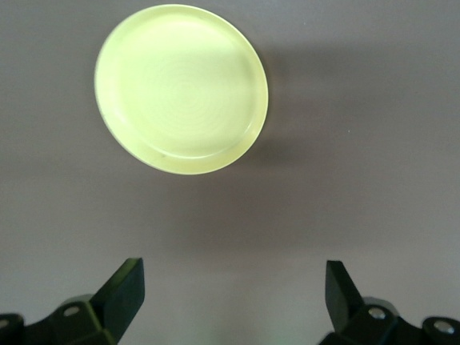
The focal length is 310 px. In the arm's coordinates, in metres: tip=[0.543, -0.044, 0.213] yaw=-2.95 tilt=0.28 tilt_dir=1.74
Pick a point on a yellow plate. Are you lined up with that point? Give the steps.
Yellow plate: at (180, 81)
Going straight down, the gripper lands at: (247, 133)
Offset right in the picture ≈ -0.074 m
Offset up in the picture ≈ 0.061 m
Picture right, in the arm's axes = (cos(yaw), sin(yaw)) = (cos(-2.95), sin(-2.95)) = (-0.982, -0.190)
Picture up, in the arm's axes = (-sin(yaw), cos(yaw)) = (0.190, -0.982)
Move = offset right * picture right + offset up * picture up = -0.074 * (-0.982, -0.190) + 0.061 * (0.190, -0.982) = (0.084, -0.046) m
New position = tip + move = (0.543, -0.044) + (0.084, -0.046) = (0.627, -0.090) m
Distance to move = sqrt(0.084^2 + (-0.046)^2) = 0.096 m
Lined up (within 0.02 m)? 0.096 >= 0.02, so no
